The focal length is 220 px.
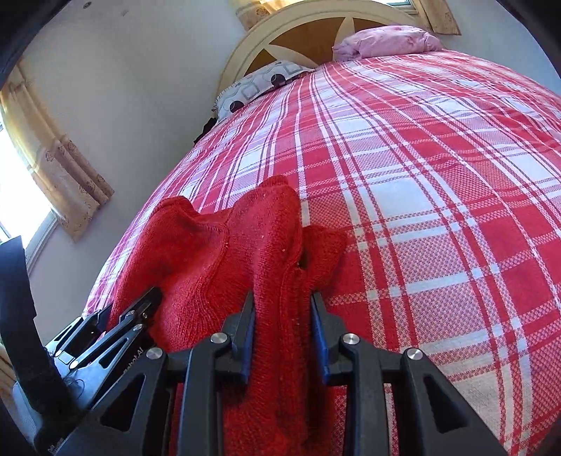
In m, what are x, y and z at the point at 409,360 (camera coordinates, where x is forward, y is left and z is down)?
(0.060, -0.047, 0.044)

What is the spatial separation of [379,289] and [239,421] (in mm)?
105

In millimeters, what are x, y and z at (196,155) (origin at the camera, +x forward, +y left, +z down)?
(632, 280, -279)

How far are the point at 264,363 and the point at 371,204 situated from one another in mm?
139

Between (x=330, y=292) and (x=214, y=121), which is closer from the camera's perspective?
(x=330, y=292)

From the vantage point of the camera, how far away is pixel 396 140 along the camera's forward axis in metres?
0.20

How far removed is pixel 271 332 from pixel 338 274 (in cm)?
6.5

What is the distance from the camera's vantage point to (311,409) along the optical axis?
8.3cm

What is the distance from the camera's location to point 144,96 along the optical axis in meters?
1.32

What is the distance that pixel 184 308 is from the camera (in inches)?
4.83

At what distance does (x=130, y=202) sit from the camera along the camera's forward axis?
1.20 m

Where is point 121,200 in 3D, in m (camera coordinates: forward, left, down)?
(1.141, 1.081, -0.268)

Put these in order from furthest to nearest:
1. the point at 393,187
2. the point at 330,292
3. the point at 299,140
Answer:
the point at 299,140 > the point at 393,187 > the point at 330,292

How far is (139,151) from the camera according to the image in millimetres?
1303

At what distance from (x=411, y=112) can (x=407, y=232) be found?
22.7cm

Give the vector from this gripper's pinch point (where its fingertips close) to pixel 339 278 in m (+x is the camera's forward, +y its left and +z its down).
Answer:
(0.007, -0.037, -0.011)

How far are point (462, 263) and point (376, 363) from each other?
0.09 metres

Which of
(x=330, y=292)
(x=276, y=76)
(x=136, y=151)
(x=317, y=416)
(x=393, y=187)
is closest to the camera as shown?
(x=317, y=416)

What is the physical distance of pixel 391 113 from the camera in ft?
0.81

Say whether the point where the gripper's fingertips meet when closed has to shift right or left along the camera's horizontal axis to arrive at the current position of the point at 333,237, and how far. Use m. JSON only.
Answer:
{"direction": "right", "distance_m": 0.035}

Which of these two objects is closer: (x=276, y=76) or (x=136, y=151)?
(x=276, y=76)

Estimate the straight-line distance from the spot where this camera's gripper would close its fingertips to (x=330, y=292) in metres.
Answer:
0.03

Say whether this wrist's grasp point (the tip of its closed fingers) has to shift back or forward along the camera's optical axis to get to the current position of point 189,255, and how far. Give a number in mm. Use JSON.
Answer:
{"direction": "forward", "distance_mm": 55}

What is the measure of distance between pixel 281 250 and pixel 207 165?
419 mm

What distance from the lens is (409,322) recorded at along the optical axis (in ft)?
0.32

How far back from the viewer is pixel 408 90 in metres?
0.29
